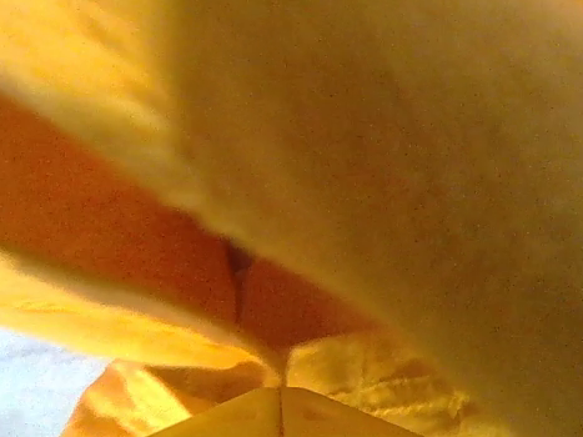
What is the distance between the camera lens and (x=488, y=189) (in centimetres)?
16.0

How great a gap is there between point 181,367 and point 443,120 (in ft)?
0.389

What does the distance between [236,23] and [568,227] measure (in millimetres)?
139

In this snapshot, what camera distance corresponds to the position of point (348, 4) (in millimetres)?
190

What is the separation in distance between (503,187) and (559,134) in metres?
0.027

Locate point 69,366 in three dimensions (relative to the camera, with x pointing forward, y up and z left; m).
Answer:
(0.240, -0.074, 0.112)

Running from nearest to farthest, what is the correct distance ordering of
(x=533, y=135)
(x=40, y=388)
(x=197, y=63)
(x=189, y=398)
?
(x=189, y=398)
(x=533, y=135)
(x=197, y=63)
(x=40, y=388)

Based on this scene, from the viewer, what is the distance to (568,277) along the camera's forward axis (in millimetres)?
145

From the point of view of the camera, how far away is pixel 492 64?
0.176m

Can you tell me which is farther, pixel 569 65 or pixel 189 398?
pixel 569 65

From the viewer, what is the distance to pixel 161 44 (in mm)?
190

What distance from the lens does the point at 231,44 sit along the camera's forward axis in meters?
0.190

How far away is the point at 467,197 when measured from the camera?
0.524 ft

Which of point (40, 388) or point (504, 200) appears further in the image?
point (40, 388)

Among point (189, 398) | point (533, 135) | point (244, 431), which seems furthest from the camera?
point (533, 135)

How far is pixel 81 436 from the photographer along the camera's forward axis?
0.563 ft

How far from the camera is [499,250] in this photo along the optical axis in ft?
0.498

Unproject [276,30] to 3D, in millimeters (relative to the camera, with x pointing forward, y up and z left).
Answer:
(190, 72, 6)

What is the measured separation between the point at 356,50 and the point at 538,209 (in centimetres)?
8.4

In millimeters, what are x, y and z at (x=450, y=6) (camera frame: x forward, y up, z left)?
(186, 79, -59)

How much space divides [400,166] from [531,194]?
4.2cm

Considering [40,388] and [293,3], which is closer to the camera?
[293,3]

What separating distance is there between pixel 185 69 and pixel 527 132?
124mm
